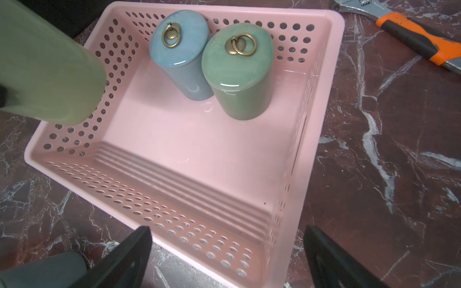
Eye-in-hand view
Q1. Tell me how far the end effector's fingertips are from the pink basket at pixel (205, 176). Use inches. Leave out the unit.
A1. 5.7

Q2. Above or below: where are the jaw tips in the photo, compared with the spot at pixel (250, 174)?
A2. below

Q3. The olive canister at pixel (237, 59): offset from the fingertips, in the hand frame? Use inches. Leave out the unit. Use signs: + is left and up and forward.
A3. (-0.4, 3.3, 4.6)

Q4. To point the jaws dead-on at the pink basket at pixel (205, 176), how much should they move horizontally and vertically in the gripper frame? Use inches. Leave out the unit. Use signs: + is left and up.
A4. (1.3, -2.3)

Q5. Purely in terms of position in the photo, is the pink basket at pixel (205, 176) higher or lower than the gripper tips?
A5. higher

